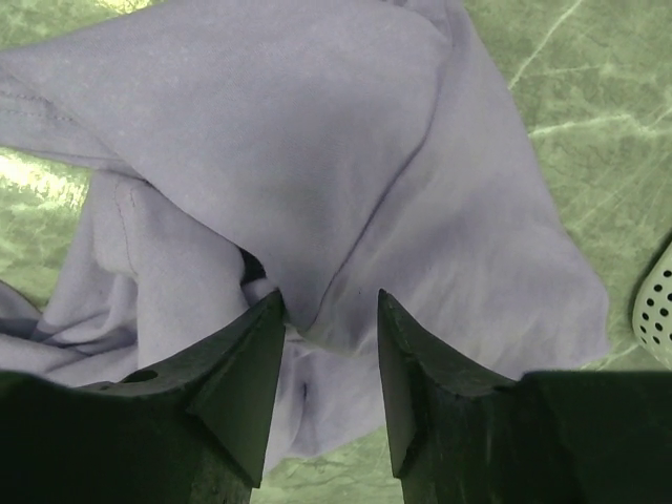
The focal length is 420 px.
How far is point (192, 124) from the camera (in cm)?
14.0
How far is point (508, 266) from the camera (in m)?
0.192
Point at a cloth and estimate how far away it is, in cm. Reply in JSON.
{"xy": [341, 141], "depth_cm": 14.9}
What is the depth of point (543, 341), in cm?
20.6
